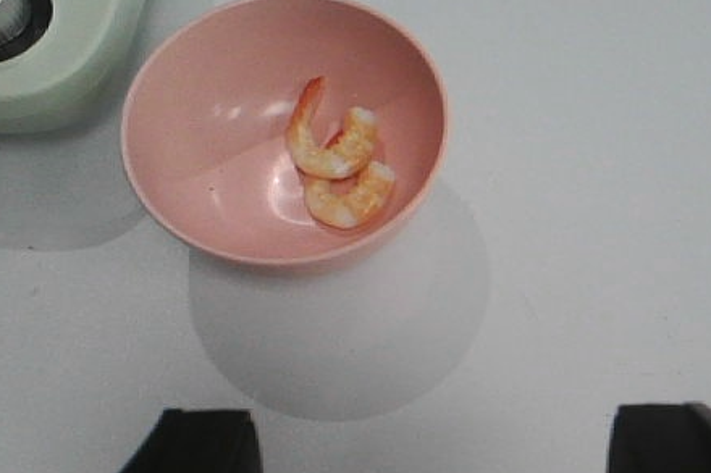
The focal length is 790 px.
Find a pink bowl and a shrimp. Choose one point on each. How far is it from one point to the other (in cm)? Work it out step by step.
Pink bowl: pixel (212, 97), depth ≈ 36.4 cm
Shrimp: pixel (359, 205), depth ≈ 36.0 cm
Offset across the image ≈ 8.4 cm
Depth offset = 36.4 - 36.0 = 0.4 cm
Straight-line distance = √(offset across the image² + depth offset²) = √(8.4² + 0.4²) = 8.4 cm
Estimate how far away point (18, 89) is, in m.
0.333
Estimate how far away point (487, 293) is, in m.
0.363
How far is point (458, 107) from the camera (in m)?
0.405
